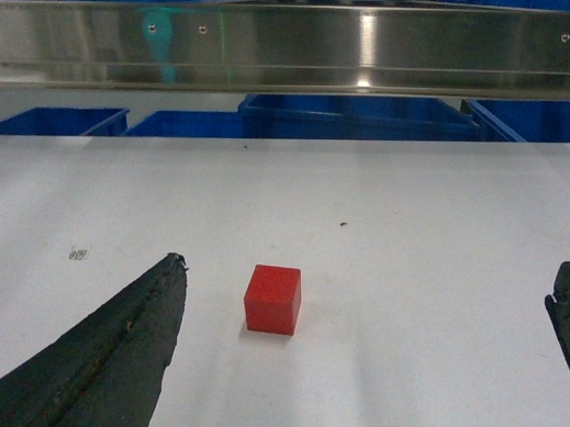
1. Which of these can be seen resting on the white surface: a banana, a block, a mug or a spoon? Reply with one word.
Block
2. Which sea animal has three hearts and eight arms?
An octopus has three hearts and eight arms.
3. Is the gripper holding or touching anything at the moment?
No, nothing
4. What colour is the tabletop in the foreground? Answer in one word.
White
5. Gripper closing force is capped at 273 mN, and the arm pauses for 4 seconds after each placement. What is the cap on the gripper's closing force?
273 mN
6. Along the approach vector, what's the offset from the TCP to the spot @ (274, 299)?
147 millimetres
